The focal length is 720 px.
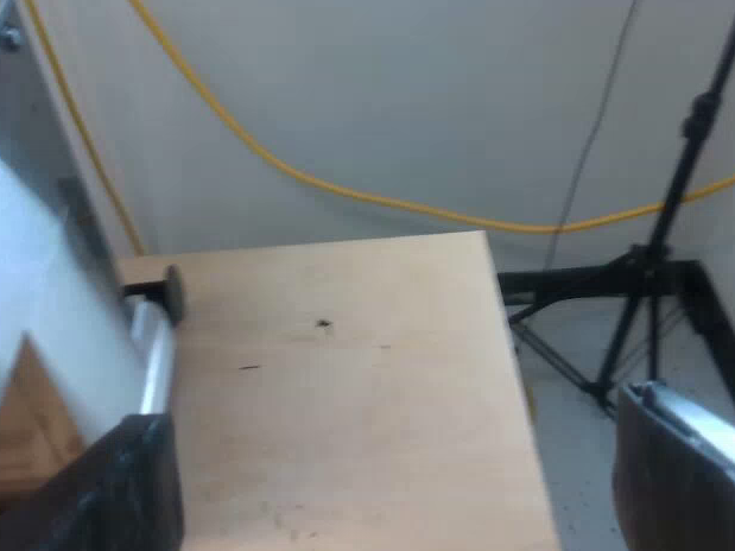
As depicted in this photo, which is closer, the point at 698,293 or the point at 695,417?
the point at 695,417

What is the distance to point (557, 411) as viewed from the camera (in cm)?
144.9

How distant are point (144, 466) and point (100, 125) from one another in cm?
108.5

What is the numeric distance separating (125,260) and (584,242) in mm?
1009

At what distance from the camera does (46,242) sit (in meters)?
0.387

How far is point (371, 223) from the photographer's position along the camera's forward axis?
130.0 cm

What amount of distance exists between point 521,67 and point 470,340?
0.637 metres

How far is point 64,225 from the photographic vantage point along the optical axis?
412 millimetres

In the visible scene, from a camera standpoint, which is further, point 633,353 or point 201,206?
point 633,353

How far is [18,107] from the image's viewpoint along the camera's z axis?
36.8 centimetres

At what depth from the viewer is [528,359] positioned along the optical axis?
5.043 feet

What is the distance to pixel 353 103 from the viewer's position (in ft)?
3.685

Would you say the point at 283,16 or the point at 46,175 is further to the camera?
the point at 283,16

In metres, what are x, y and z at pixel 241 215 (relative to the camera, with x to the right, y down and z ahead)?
(-0.215, -0.102, 1.245)

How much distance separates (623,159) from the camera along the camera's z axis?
1284mm

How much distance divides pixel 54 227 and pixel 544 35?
871 mm

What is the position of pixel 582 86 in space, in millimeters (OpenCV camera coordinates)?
(342, -301, 1158)
